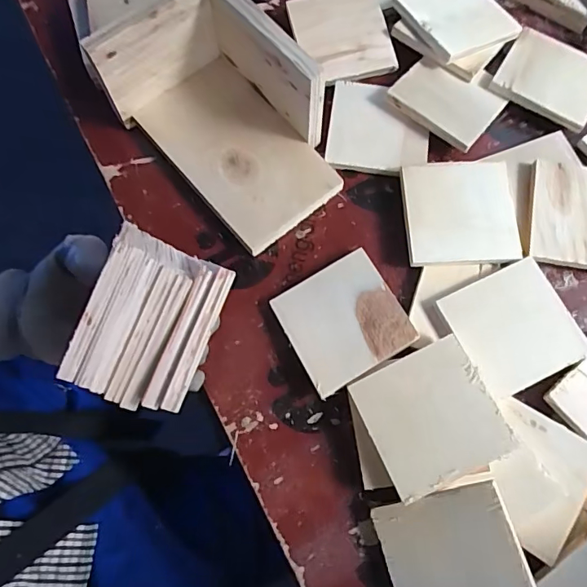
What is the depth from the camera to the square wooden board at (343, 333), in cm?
38.7
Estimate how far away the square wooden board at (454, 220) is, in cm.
41.5
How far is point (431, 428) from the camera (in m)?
0.347
